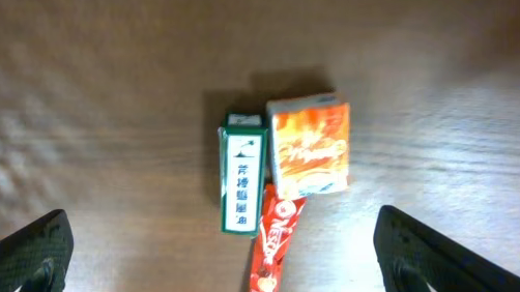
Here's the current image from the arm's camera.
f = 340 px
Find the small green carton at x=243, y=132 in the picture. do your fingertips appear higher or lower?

lower

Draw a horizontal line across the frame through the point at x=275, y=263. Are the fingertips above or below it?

above

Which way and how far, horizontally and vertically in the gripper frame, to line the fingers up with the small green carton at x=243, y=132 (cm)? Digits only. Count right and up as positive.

(1.3, -4.6)

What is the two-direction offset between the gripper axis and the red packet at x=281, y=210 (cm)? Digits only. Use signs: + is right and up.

(4.7, -13.0)

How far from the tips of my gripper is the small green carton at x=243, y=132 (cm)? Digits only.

14.1

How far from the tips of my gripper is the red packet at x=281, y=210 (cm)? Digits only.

20.0

